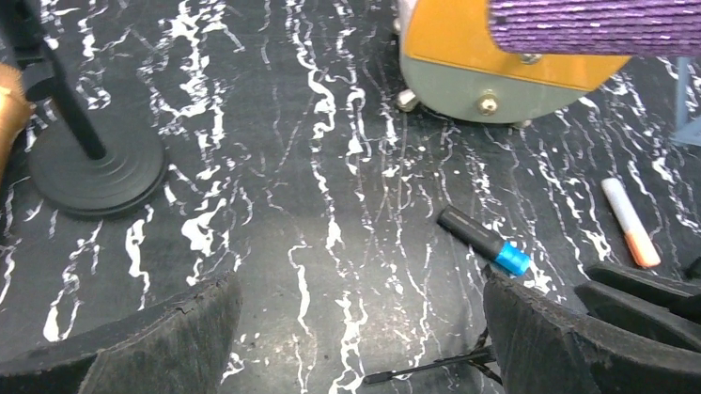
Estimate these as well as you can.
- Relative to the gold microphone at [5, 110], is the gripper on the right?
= Yes
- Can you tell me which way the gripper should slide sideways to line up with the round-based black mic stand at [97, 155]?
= left
